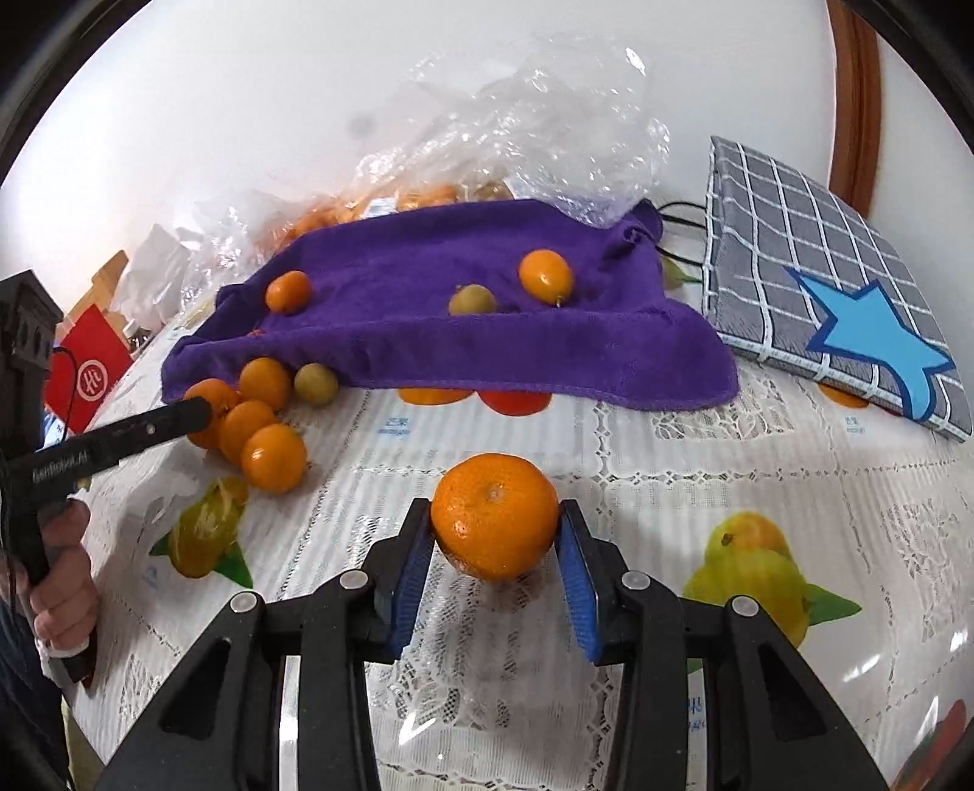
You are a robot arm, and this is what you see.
Does the small orange fruit near (495, 506) have a width larger than 0.94 inches? (Y/N)
Answer:
Y
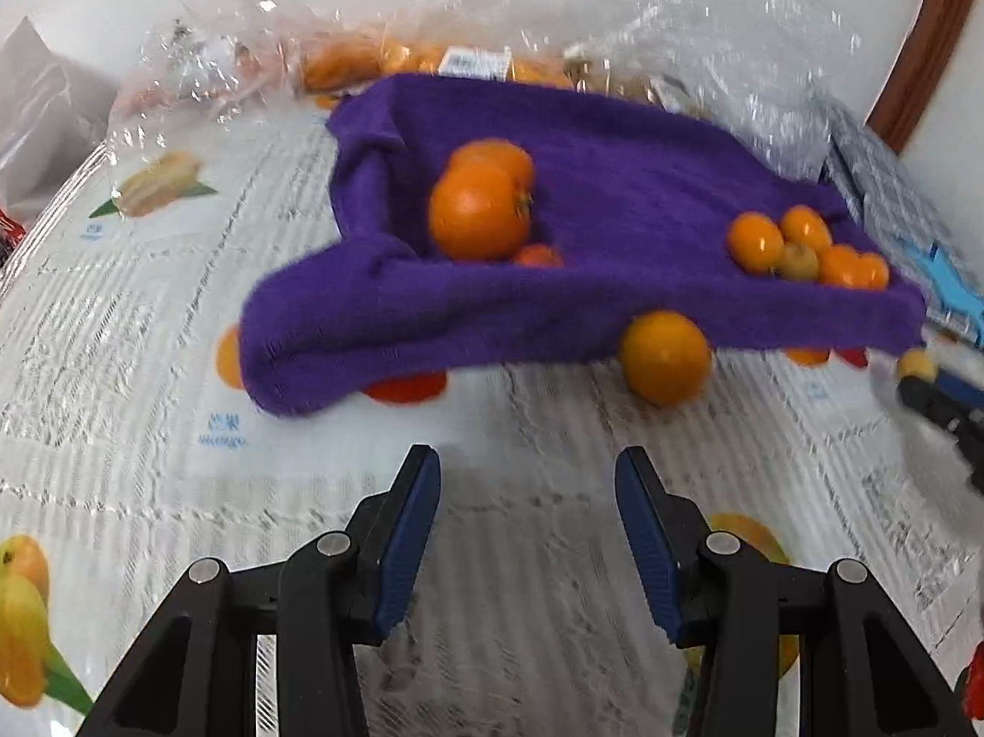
Does the orange fruit near (664, 354) have a width larger than 2 inches? (Y/N)
Answer:
N
